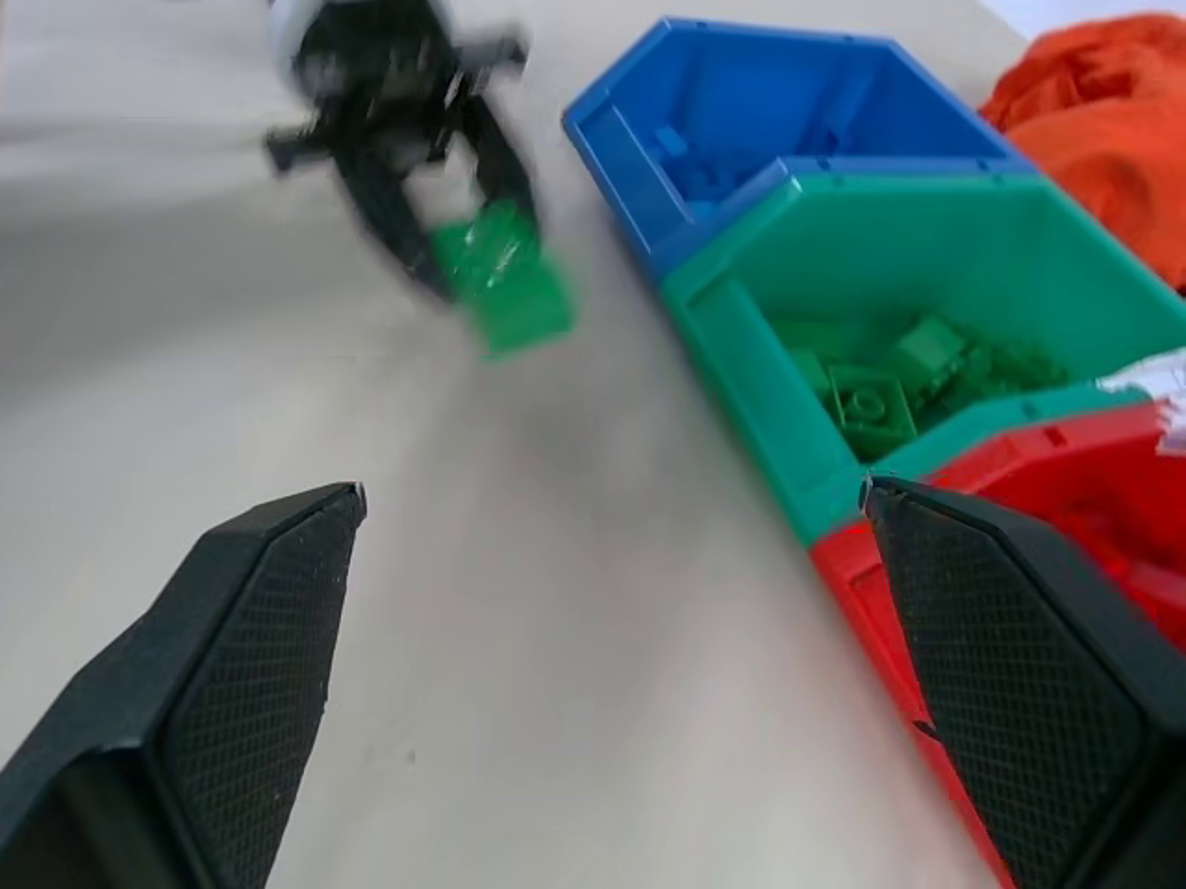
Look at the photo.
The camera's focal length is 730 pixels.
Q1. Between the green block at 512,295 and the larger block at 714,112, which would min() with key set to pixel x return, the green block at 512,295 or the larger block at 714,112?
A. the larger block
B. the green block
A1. B

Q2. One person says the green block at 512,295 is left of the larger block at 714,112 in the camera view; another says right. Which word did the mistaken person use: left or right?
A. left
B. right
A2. B

